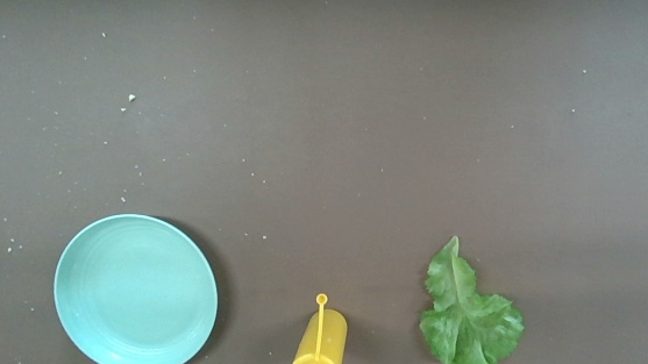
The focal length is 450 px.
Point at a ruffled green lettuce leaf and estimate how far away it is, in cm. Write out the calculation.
Position in the image: (469, 315)
Edge pixels: (427, 275), (500, 360)
Apparent size = √((500 − 427)² + (360 − 275)²) = 112 px
Physical size ≈ 14.0 cm
Distance from the camera = focal length × physical size ÷ apparent size = 450 × 14.0 ÷ 112 = 56.2 cm
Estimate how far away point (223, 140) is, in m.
0.536
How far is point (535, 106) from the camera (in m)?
0.525
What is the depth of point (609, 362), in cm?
55.9
